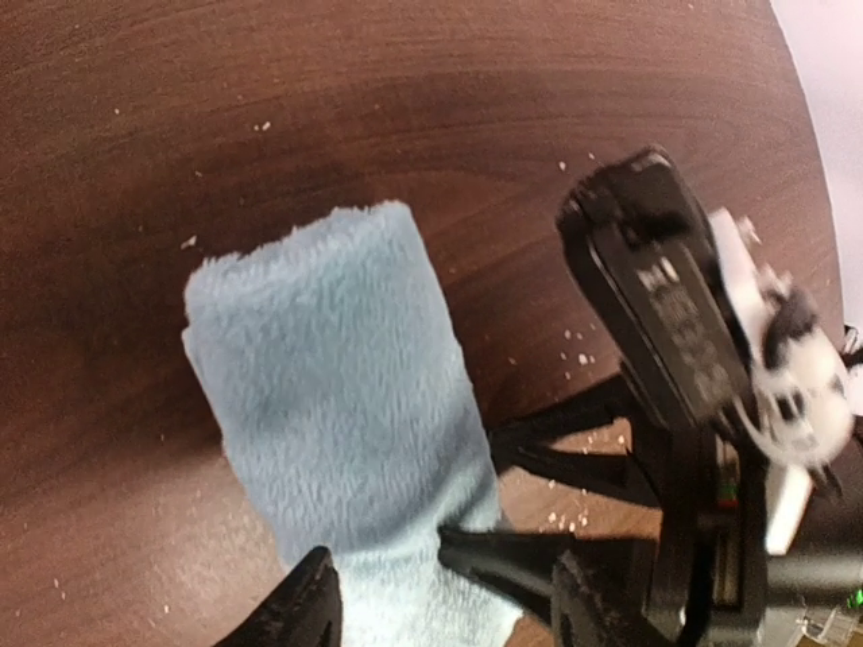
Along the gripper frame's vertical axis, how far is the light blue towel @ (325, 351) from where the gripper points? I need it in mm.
Up by 36 mm.
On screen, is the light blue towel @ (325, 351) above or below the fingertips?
Above.
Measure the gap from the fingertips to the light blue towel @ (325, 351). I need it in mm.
62 mm.
